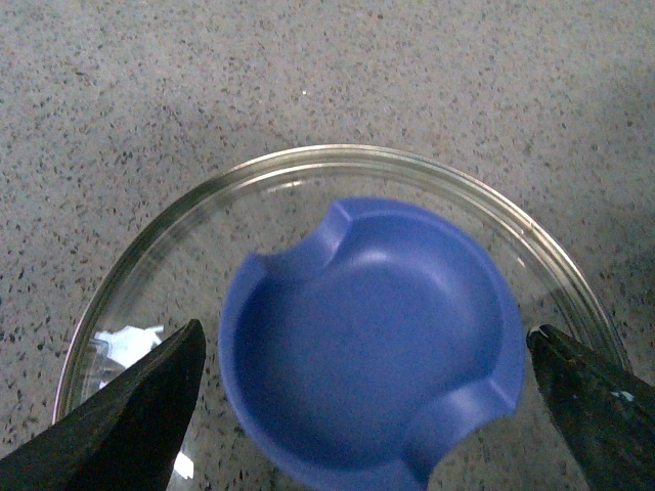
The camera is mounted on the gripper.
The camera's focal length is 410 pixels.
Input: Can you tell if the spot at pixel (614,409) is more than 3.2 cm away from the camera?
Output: Yep.
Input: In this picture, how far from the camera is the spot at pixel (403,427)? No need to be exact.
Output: About 7 cm.
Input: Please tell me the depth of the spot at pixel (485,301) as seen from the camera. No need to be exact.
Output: It's 8 cm away.
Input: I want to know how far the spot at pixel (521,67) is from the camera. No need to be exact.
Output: 20 cm, roughly.
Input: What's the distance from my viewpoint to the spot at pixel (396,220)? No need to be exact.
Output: 9 cm or so.
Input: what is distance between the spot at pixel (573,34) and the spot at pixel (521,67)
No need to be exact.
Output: Estimated: 4 cm.
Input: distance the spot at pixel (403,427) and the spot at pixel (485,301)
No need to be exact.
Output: roughly 3 cm
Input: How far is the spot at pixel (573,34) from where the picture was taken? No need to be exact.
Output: The camera is 21 cm from the spot at pixel (573,34).
